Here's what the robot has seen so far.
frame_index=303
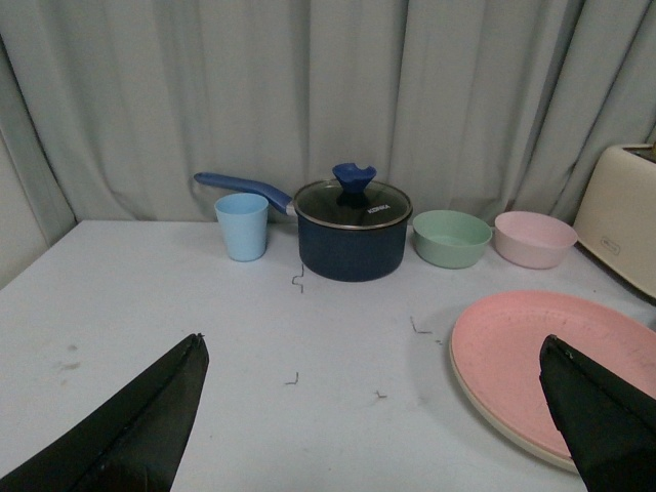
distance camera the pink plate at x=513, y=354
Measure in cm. From where the picture was taken, the pink plate at x=513, y=354 is about 44.3cm away.
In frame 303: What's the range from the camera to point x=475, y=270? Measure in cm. Relative to the camera, point x=475, y=270 sits at a depth of 60.6cm.
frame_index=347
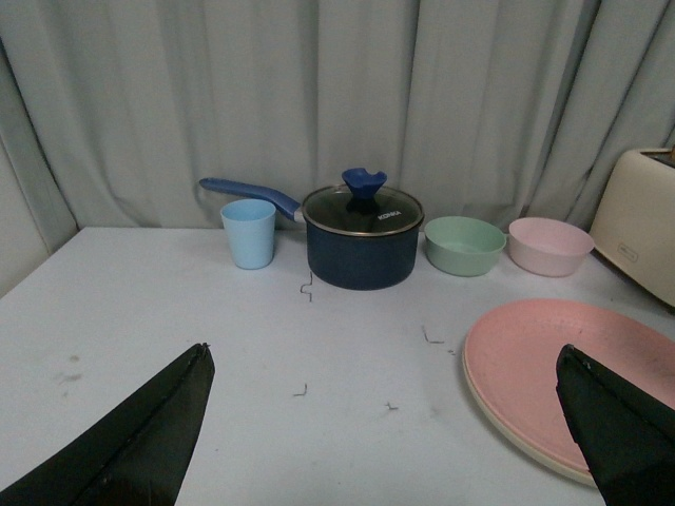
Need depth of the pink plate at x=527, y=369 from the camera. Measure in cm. The camera sees the pink plate at x=527, y=369 at a depth of 43.5cm.
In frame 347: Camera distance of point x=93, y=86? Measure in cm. The distance from the camera to point x=93, y=86 is 57.2cm.
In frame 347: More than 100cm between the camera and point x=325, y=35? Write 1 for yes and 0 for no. 0
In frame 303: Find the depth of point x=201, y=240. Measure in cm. Measured from the camera, point x=201, y=240 is 66.8cm away.
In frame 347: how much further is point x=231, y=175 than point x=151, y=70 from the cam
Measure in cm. Relative to point x=151, y=70, point x=231, y=175 is further back by 9.1cm.
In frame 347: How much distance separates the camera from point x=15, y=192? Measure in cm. The depth of point x=15, y=192 is 58.1cm.
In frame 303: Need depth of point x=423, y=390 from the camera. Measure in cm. The camera is separated from point x=423, y=390 by 41.0cm.
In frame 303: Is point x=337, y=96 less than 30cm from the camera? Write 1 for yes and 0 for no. 0
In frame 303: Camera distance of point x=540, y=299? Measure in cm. Looking through the camera, point x=540, y=299 is about 48.8cm away.
